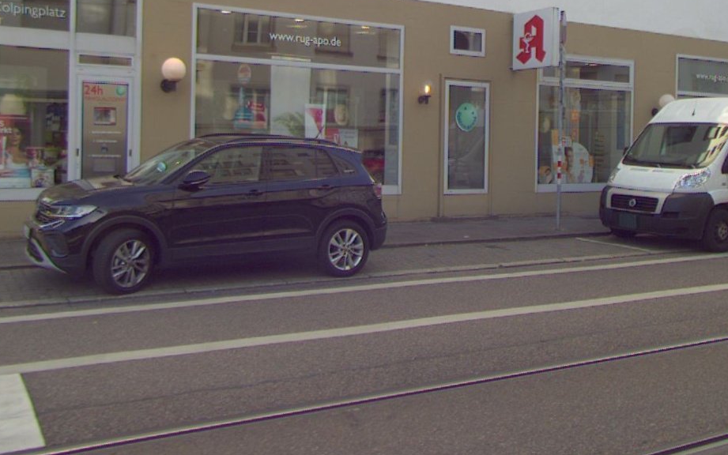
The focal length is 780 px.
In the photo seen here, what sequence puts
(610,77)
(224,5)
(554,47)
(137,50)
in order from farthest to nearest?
(610,77) > (554,47) > (224,5) > (137,50)

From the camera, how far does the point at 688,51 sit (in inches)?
702

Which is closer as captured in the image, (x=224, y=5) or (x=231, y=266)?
(x=231, y=266)

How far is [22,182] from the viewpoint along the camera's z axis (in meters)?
10.9

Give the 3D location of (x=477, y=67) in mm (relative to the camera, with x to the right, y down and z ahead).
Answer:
(2186, -2952, 14676)

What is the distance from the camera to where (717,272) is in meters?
9.36

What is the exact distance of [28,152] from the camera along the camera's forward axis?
11188mm

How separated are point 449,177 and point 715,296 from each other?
7.32 m

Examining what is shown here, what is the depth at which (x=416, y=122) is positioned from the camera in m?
14.1

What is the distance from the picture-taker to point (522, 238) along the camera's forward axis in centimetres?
1203

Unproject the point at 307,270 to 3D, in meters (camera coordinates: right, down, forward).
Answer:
(-0.66, 0.47, 9.23)

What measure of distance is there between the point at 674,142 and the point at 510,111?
3087 mm

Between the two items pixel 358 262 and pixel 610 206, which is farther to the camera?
pixel 610 206

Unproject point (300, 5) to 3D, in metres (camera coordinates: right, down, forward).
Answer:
(-1.06, -3.56, 12.72)

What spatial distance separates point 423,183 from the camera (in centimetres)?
1431

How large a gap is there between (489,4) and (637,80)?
439 centimetres

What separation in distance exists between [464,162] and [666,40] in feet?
17.5

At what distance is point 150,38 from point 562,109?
9.17m

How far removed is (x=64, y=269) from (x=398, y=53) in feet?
24.0

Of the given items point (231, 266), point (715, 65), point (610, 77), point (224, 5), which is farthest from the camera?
point (715, 65)

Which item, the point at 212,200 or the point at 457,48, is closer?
the point at 212,200

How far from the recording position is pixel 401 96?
1389cm

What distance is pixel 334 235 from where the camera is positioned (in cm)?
921
